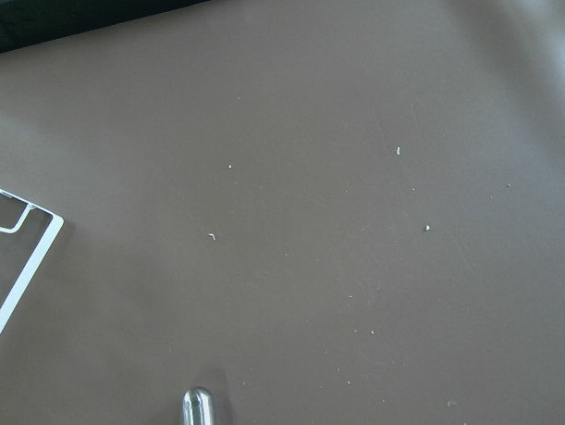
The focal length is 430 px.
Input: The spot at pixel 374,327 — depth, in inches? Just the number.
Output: 13.2
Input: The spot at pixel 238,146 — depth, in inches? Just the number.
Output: 15.0
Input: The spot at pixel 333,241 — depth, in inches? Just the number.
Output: 13.9
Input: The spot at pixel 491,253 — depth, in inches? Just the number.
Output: 13.7
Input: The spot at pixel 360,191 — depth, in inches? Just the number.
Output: 14.4
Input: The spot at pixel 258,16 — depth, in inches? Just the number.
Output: 16.5
